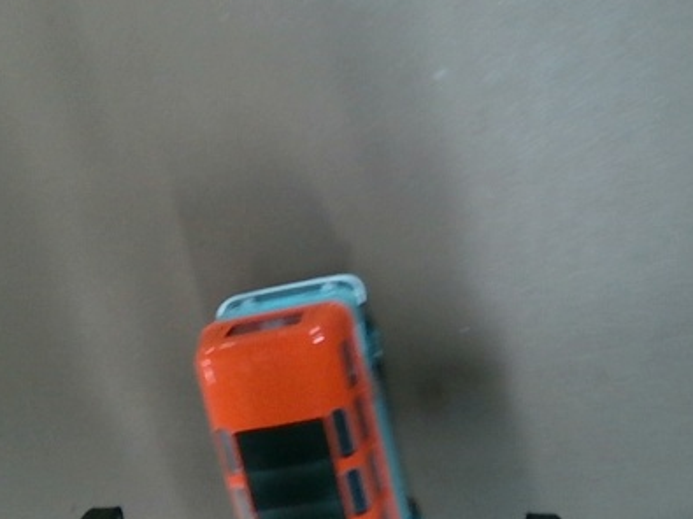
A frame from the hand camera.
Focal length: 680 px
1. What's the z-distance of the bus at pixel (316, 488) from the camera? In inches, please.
7.5 in
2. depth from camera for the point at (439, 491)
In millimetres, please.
249 mm
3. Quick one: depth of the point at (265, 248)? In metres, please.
0.244 m
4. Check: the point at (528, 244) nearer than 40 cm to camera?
yes
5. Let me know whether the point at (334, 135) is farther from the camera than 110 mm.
yes
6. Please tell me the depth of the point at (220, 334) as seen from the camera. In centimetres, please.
19.7 cm
